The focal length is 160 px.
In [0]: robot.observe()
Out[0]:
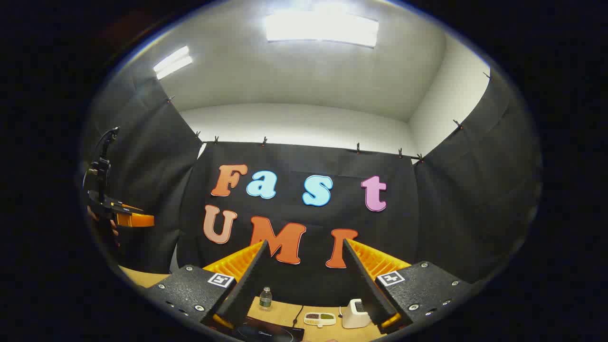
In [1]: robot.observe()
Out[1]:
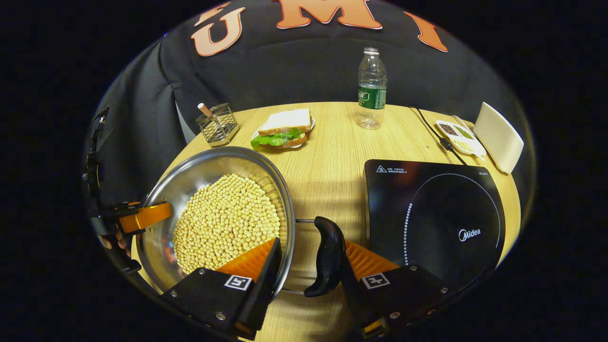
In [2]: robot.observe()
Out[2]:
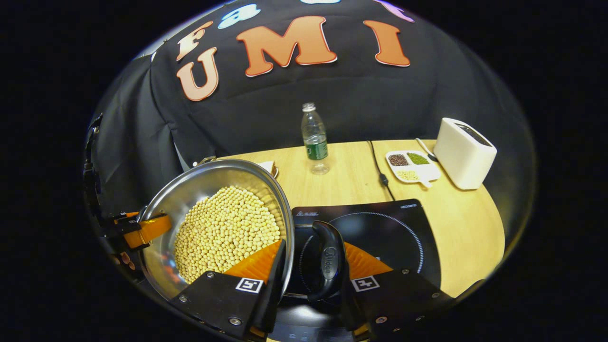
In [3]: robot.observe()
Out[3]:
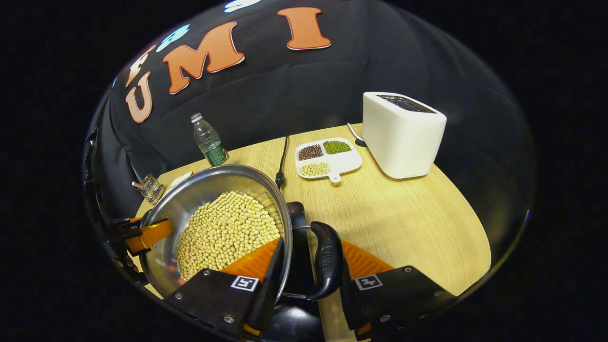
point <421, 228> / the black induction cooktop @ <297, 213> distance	0.23 m
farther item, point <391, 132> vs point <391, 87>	point <391, 87>
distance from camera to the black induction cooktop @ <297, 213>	0.23 m
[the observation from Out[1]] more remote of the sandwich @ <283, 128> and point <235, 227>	the sandwich @ <283, 128>
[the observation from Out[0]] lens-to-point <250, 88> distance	1.92 m
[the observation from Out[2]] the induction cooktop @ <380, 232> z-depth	0.21 m
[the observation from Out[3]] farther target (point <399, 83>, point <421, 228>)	point <399, 83>
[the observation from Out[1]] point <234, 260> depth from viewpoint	0.09 m
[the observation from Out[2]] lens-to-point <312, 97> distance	0.48 m
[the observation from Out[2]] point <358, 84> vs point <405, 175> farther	point <358, 84>
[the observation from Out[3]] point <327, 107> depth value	0.52 m
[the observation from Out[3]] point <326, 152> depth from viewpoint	0.41 m
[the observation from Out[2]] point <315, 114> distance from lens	0.35 m
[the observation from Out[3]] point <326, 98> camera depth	0.49 m
